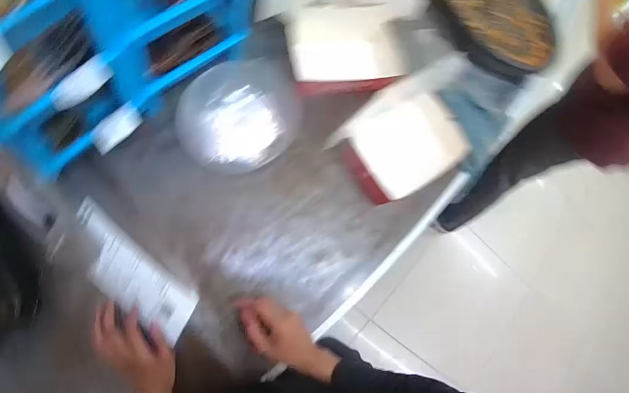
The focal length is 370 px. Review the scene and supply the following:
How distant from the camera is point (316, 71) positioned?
0.59 m

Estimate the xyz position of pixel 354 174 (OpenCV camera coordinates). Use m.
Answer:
(0.065, -0.035, 0.603)

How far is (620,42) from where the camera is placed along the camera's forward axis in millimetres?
511

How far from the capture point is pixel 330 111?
612mm

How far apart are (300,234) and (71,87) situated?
384 millimetres

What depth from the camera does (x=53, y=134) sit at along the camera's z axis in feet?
1.56

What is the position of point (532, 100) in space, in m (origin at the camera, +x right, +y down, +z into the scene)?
(0.524, -0.213, 0.759)

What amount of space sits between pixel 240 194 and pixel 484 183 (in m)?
0.93

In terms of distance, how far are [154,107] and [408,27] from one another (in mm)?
480

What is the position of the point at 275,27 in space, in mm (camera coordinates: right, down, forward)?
(-71, -285, 585)

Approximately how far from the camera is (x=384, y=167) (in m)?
0.55

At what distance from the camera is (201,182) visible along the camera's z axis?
1.791 feet

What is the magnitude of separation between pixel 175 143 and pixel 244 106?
124mm

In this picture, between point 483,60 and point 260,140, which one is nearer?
point 260,140

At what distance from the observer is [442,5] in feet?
2.23

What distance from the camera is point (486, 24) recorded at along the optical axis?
0.70 m

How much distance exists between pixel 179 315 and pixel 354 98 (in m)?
0.46

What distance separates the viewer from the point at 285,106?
1.874ft

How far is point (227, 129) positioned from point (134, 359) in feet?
1.19

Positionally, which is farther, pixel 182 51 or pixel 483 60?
pixel 483 60
